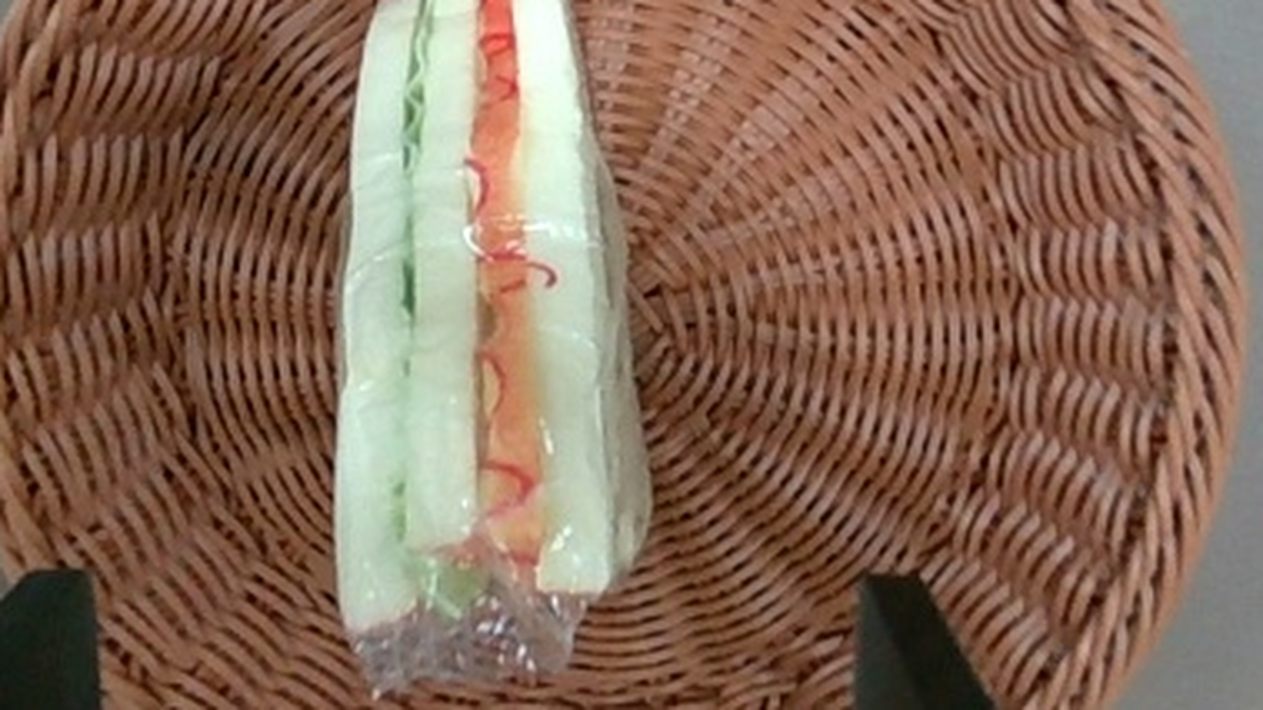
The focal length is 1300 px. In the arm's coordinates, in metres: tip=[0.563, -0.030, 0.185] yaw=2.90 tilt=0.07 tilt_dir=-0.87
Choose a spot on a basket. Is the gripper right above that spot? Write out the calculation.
Basket: at (974, 231)
Spot straight below the gripper: (532, 428)
Offset right in the image ≈ 0.100 m
Offset up in the image ≈ 0.019 m
Image right, in the arm's axes = (cos(yaw), sin(yaw)) = (cos(2.90), sin(2.90)) = (-0.971, 0.239)
Image up, in the arm's axes = (-sin(yaw), cos(yaw)) = (-0.239, -0.971)
Move = offset right · image right + offset up · image up = 0.100 · (-0.971, 0.239) + 0.019 · (-0.239, -0.971) = (-0.102, 0.005) m
Target = tip + move = (0.563, -0.030) + (-0.102, 0.005) = (0.461, -0.025) m
Length of the move = √((-0.102)² + 0.005²) = 0.102 m
Lined up (within 0.02 m)? 0.102 ≥ 0.02, so no
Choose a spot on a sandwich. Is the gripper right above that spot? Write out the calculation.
Sandwich: at (481, 318)
Spot straight below the gripper: (532, 428)
Offset right in the image ≈ -0.011 m
Offset up in the image ≈ 0.017 m
Image right, in the arm's axes = (cos(yaw), sin(yaw)) = (cos(2.90), sin(2.90)) = (-0.971, 0.239)
Image up, in the arm's axes = (-sin(yaw), cos(yaw)) = (-0.239, -0.971)
Move = offset right · image right + offset up · image up = -0.011 · (-0.971, 0.239) + 0.017 · (-0.239, -0.971) = (0.007, -0.019) m
Target = tip + move = (0.563, -0.030) + (0.007, -0.019) = (0.570, -0.049) m
Length of the move = √(0.007² + (-0.019)²) = 0.02025 m
Lined up (within 0.02 m)? 0.02025 ≥ 0.02, so no
